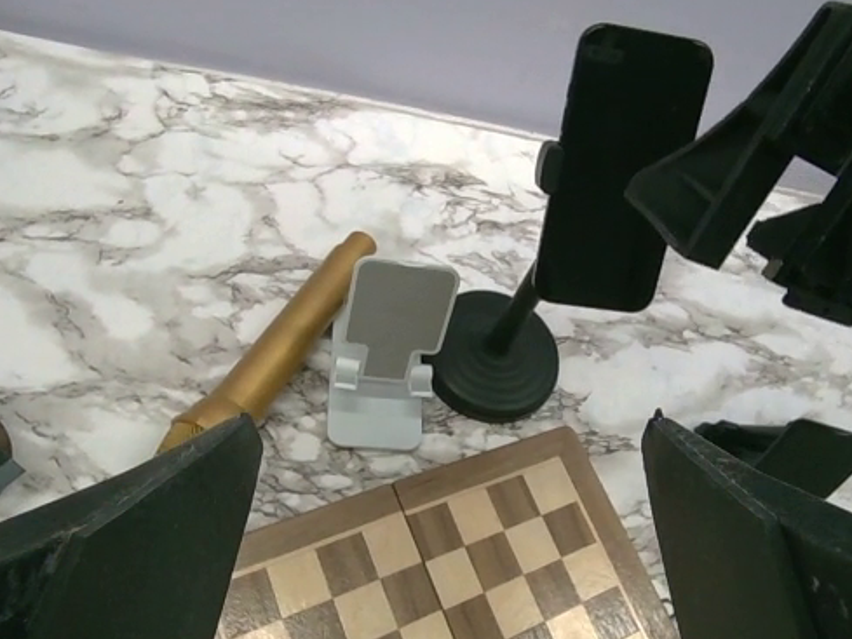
The phone stays where it is. Does the small white holder at 394,317 need to be moved left or right to reach it? Right
Seen in this image, does the gripper lie right or left of the low stand at 495,364? Left
Does pushing the gripper 15 centimeters ahead make its fingertips undershoot the phone? (Y/N) Y
If the phone were pushed to the low stand at 495,364, would it move closer to the viewer or farther from the viewer? Farther
